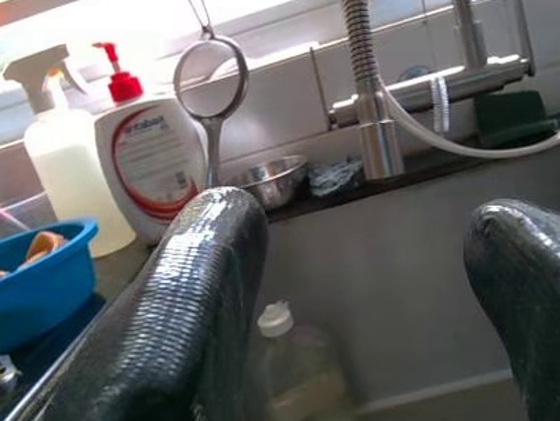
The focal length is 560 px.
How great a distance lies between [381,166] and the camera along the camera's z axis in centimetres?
30.7

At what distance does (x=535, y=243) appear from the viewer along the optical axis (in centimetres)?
7.5

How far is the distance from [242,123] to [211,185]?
0.241ft

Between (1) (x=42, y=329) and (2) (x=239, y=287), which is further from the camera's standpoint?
(1) (x=42, y=329)

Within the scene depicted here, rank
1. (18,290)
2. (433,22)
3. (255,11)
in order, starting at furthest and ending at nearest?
(255,11) > (433,22) > (18,290)

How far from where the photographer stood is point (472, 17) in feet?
1.487

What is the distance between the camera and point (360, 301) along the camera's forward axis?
0.531 m

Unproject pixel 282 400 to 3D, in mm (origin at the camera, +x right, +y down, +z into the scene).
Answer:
(3, 164, 488)

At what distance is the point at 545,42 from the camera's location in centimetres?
48.6

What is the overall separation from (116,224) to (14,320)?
17.7 cm

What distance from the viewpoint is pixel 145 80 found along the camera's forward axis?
54.3 cm

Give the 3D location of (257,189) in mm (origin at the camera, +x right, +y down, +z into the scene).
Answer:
(-20, -21, 516)

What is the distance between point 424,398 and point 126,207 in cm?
34.7

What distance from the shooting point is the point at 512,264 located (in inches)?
3.18

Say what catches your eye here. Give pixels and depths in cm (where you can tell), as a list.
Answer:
- small clear plastic bottle (300, 398)
- red pump (153, 148): 50.9 cm

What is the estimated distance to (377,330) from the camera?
1.767ft

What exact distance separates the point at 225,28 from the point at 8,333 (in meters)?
0.348

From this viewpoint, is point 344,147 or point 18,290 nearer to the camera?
point 18,290
